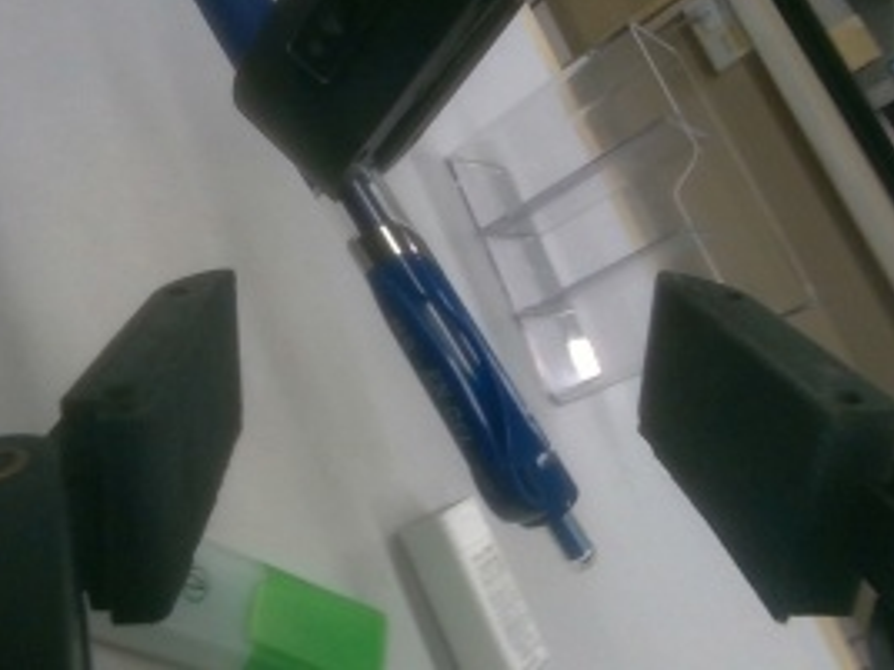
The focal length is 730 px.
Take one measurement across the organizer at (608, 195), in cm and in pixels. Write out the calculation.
Real size: about 11.7 cm
Opposite edges: (496, 267), (739, 158)
Size in pixels = sqrt((739 - 496)^2 + (267 - 158)^2) = 266 px
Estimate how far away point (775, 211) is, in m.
1.539
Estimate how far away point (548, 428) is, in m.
0.302
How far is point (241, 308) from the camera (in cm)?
21.3
